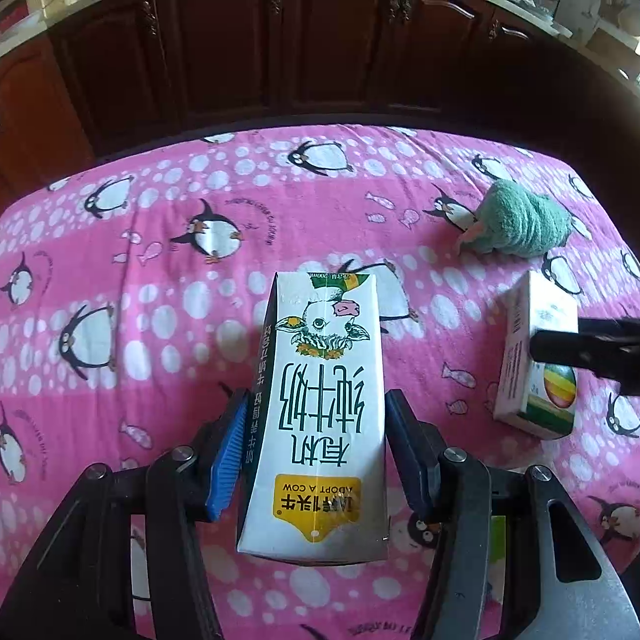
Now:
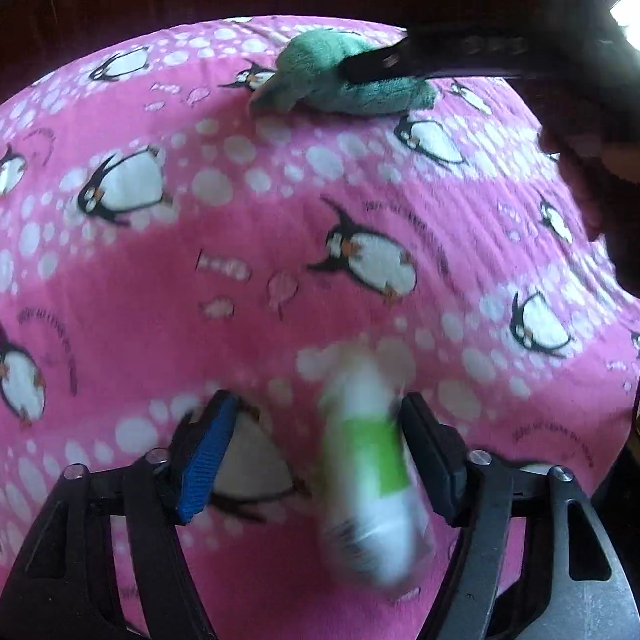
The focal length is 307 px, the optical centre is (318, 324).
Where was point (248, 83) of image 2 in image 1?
[445, 213]
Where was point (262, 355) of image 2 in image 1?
[484, 441]
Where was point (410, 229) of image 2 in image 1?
hidden
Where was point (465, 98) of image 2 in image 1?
[575, 228]
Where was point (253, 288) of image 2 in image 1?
[478, 394]
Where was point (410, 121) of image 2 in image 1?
[549, 258]
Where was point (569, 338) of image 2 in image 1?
out of view
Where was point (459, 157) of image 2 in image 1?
[578, 288]
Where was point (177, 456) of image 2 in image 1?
on the gripper
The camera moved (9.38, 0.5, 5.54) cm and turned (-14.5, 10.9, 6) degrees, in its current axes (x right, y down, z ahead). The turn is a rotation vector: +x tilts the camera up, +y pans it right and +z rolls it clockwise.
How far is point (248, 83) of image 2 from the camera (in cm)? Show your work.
Same point in image 1: (445, 213)
Lens distortion: too large to triangulate
Depth ≈ 14.9 cm
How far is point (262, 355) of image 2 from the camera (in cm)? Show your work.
Same point in image 1: (484, 441)
Lens distortion: too large to triangulate
Depth ≈ 12.5 cm
